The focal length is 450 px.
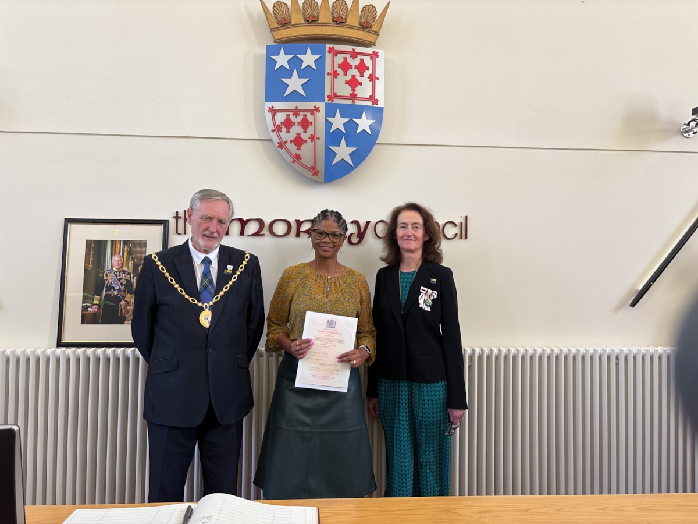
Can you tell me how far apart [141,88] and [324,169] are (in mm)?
1205

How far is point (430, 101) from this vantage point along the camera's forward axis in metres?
2.82

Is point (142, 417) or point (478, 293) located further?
point (478, 293)

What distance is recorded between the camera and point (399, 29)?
281 centimetres

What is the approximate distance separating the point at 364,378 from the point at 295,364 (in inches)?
21.7

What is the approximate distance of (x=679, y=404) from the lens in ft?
2.07

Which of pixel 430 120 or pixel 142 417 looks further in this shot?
pixel 430 120

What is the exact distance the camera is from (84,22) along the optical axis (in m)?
2.68

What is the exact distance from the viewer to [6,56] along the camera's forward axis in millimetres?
2643

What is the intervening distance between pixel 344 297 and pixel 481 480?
4.73 feet

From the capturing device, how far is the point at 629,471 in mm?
2779

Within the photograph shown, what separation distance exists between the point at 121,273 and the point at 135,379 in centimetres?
61

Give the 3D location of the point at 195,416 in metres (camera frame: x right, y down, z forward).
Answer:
(-0.69, 0.69, 2.01)

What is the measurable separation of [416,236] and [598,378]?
1495mm

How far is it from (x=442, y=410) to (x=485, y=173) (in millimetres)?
1484

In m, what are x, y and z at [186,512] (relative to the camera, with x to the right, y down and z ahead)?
(-0.35, 0.54, 0.96)

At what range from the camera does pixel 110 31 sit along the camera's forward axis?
2.69 m

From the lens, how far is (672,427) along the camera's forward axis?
9.12ft

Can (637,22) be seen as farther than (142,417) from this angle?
Yes

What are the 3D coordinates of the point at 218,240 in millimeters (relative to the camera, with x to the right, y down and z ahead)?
(-624, -101, 2139)

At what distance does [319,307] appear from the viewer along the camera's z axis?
2.25 meters
